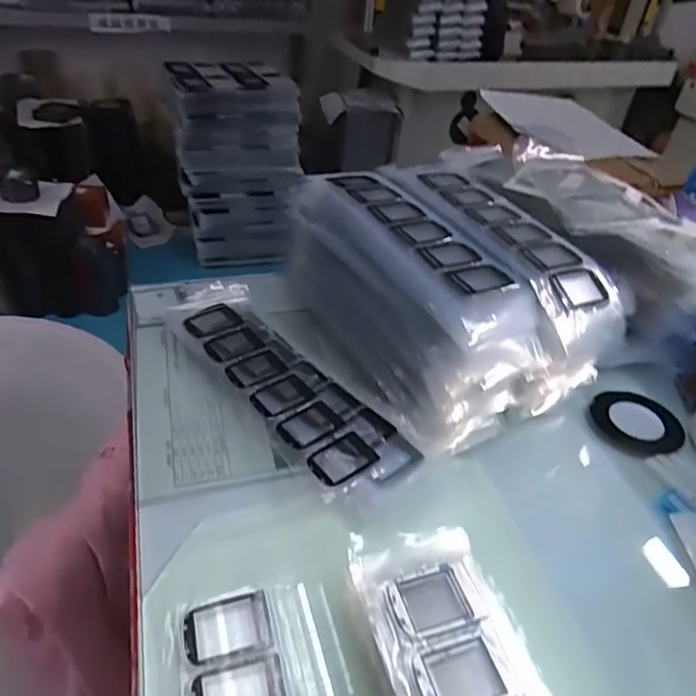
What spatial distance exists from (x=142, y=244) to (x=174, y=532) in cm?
195.3

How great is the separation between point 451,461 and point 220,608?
0.675 ft

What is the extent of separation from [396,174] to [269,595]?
464 mm

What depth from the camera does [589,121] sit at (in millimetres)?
1166

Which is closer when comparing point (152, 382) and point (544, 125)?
point (152, 382)

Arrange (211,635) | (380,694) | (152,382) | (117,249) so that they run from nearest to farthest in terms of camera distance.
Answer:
(380,694)
(211,635)
(152,382)
(117,249)

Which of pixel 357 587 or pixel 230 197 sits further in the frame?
pixel 230 197

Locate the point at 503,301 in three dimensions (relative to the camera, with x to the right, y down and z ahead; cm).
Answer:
(12.4, -3.7, 43.8)

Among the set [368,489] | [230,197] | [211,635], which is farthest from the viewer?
[230,197]

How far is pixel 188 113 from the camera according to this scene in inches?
78.35

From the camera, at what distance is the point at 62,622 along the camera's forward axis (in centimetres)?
54.6

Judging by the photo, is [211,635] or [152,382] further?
[152,382]

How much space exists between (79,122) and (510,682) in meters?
2.51

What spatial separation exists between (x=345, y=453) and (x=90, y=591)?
33.7 centimetres

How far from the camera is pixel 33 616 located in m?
0.53

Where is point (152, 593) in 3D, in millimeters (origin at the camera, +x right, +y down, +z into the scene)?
(-125, 157, 352)

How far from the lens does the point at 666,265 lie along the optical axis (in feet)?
1.76

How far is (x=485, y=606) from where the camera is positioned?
0.32 metres

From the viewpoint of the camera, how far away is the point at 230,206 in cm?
206.4

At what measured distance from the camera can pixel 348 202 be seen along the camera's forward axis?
0.55 m

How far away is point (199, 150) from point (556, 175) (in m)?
1.57

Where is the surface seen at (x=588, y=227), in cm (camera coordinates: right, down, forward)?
(23.9, -12.0, 54.6)

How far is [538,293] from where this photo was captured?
45.0cm
